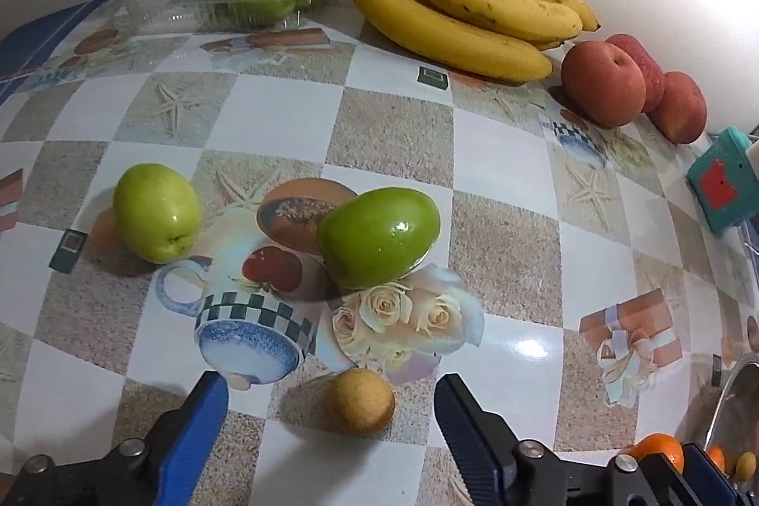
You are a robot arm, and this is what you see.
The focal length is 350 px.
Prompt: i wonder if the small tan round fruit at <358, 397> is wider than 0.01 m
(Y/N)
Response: Y

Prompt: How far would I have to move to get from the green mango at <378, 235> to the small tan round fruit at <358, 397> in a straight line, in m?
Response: approximately 0.06 m

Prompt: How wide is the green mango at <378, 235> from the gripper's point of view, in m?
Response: approximately 0.03 m

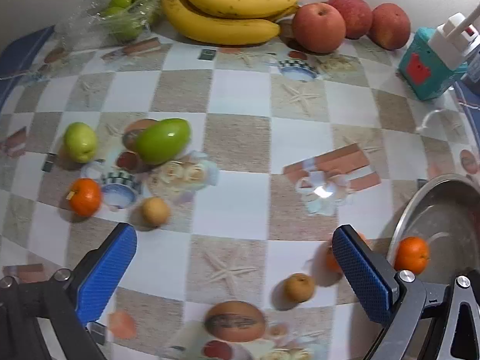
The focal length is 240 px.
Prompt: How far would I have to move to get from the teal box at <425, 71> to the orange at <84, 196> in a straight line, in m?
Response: approximately 0.43 m

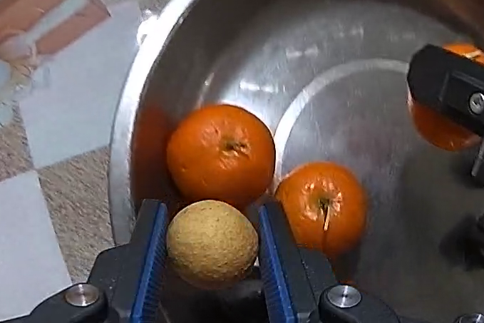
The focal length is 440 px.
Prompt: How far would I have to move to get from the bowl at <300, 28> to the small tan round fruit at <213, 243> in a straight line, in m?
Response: approximately 0.12 m

